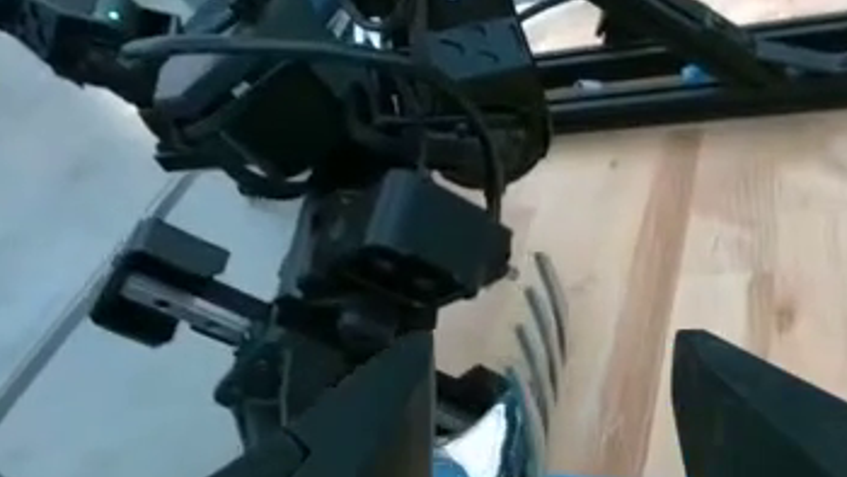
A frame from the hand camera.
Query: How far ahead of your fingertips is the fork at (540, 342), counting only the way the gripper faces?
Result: 25.6 cm.
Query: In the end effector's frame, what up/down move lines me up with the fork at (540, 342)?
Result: Down 13.9 cm.
